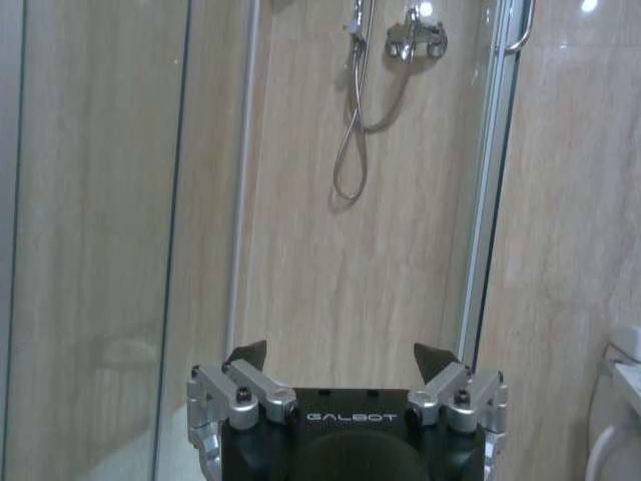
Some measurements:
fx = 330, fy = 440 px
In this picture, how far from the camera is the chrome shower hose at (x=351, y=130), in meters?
The camera is 1.204 meters from the chrome shower hose at (x=351, y=130).
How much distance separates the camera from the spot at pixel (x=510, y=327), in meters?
I'd estimate 1.059 meters.
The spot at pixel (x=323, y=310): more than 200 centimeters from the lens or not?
no
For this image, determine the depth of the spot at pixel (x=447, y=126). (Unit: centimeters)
111.0 centimeters, roughly.
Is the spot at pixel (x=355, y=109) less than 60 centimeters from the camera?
no
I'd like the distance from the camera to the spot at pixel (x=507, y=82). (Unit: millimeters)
The spot at pixel (x=507, y=82) sits about 699 millimeters away.
